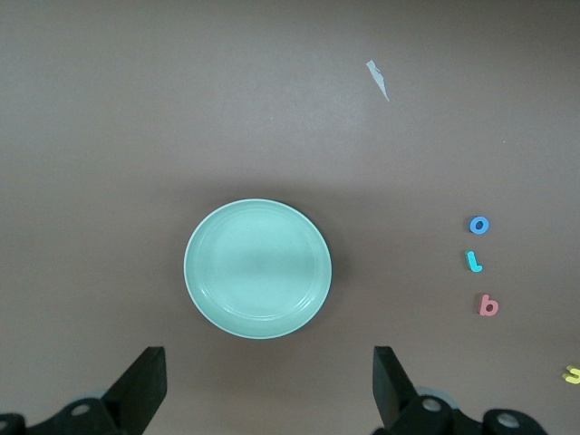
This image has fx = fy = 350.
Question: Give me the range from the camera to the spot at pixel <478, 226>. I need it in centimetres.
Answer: About 47.3 centimetres.

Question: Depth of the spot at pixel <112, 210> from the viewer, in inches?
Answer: About 19.1 inches.

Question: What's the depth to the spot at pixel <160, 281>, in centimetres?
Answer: About 50.5 centimetres.

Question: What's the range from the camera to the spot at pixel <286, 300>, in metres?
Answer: About 0.498 metres.

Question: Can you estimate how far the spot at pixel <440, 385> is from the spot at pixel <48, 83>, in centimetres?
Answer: About 69.5 centimetres.

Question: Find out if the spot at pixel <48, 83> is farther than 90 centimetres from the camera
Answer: No.

